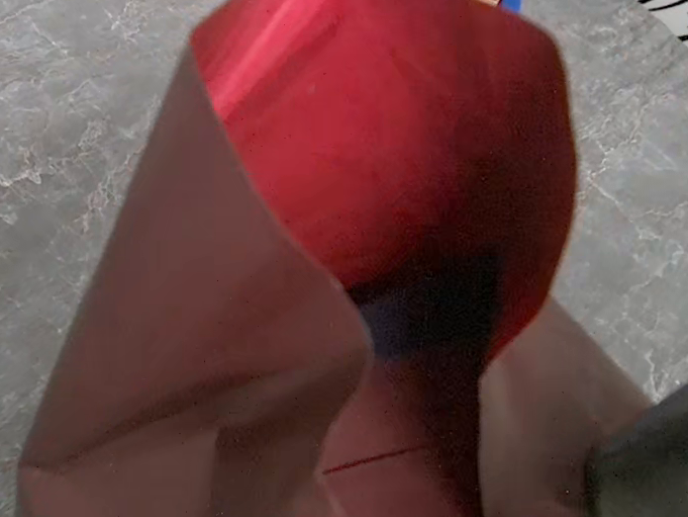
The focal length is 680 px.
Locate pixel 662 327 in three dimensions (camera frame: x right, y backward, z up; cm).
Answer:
(16.1, -39.4, -3.7)

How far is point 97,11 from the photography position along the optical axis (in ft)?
1.224

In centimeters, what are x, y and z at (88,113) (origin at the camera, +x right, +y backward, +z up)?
(-12.9, -32.9, 6.7)

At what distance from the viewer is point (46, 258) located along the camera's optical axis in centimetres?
27.5

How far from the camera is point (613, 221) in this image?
1.417 ft

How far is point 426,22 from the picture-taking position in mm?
112

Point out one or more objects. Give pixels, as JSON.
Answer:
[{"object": "dark navy-blue cardboard gift box", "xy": [421, 327]}]

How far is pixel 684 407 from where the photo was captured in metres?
0.132

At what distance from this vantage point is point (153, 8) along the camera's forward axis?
15.44 inches

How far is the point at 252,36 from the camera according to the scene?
100 millimetres

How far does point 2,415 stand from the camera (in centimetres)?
23.0
